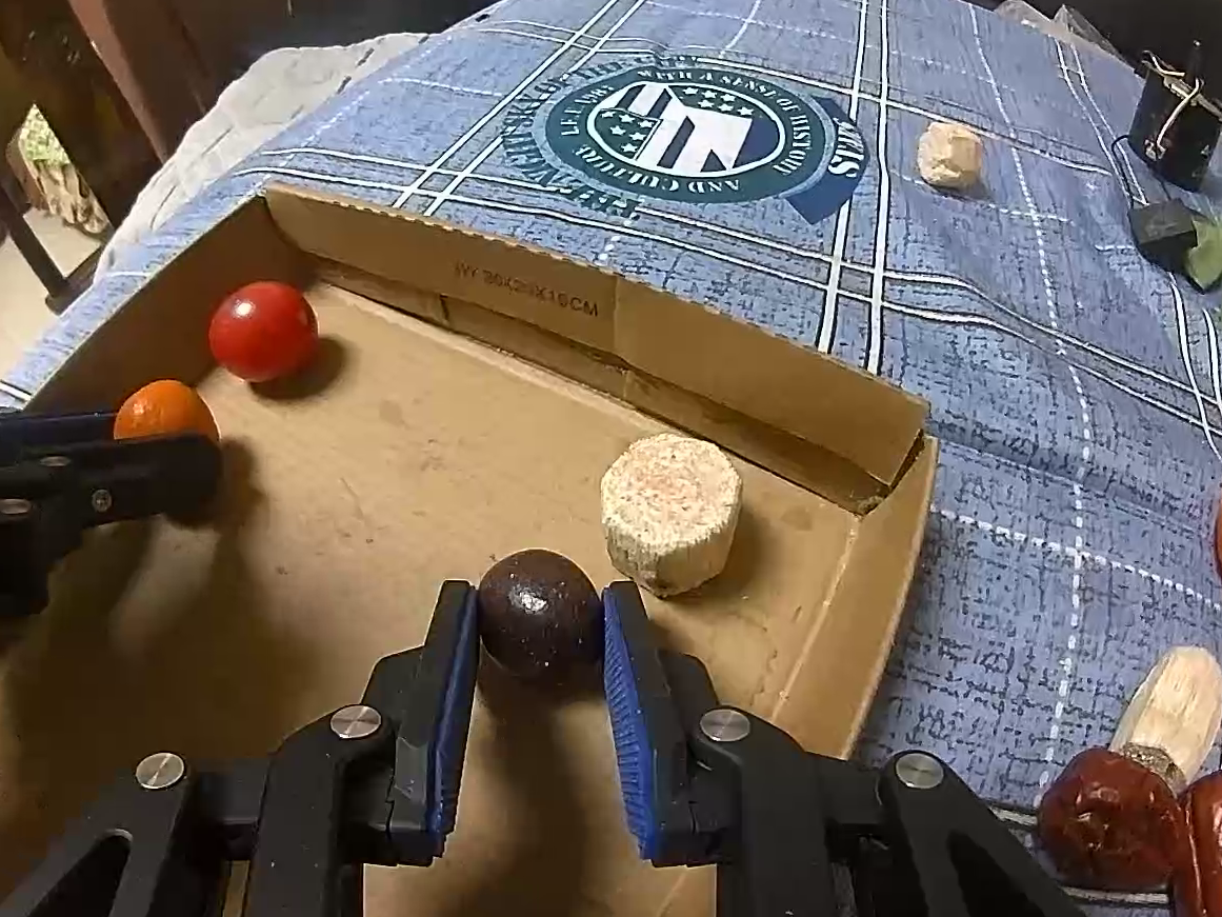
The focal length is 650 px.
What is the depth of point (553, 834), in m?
0.106
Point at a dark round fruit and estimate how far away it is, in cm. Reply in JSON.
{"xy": [539, 606], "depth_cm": 11.2}
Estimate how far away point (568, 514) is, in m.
0.145
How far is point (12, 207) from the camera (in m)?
0.622
